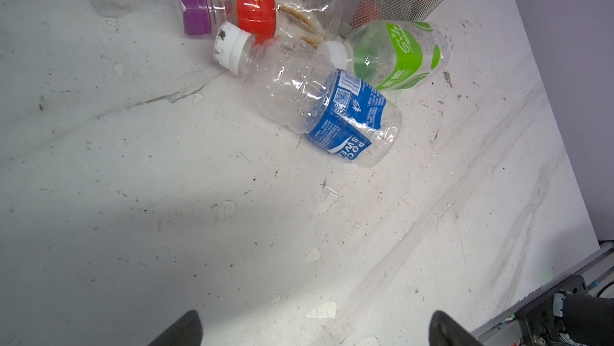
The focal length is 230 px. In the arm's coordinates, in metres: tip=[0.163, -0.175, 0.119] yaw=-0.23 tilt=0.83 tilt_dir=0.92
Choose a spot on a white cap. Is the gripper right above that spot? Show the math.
White cap: at (232, 36)
Spot straight below the gripper: (263, 296)
Offset right in the image ≈ -0.043 m
Offset up in the image ≈ 0.179 m
Image right, in the arm's axes = (cos(yaw), sin(yaw)) = (cos(-0.23), sin(-0.23)) = (0.974, -0.228)
Image up, in the arm's axes = (-sin(yaw), cos(yaw)) = (0.228, 0.974)
Move = offset right · image right + offset up · image up = -0.043 · (0.974, -0.228) + 0.179 · (0.228, 0.974) = (-0.001, 0.184) m
New position = tip + move = (0.163, -0.175) + (-0.001, 0.184) = (0.162, 0.009) m
Length of the move = √((-0.001)² + 0.184²) = 0.184 m
Lined up (within 0.02 m)? 0.184 ≥ 0.02, so no
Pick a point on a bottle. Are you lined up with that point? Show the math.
Bottle: at (311, 96)
Spot straight below the gripper: (263, 296)
Offset right in the image ≈ 0.017 m
Offset up in the image ≈ 0.142 m
Image right, in the arm's axes = (cos(yaw), sin(yaw)) = (cos(-0.23), sin(-0.23)) = (0.974, -0.228)
Image up, in the arm's axes = (-sin(yaw), cos(yaw)) = (0.228, 0.974)
Move = offset right · image right + offset up · image up = 0.017 · (0.974, -0.228) + 0.142 · (0.228, 0.974) = (0.049, 0.134) m
New position = tip + move = (0.163, -0.175) + (0.049, 0.134) = (0.212, -0.041) m
Length of the move = √(0.049² + 0.134²) = 0.143 m
Lined up (within 0.02 m)? 0.143 ≥ 0.02, so no
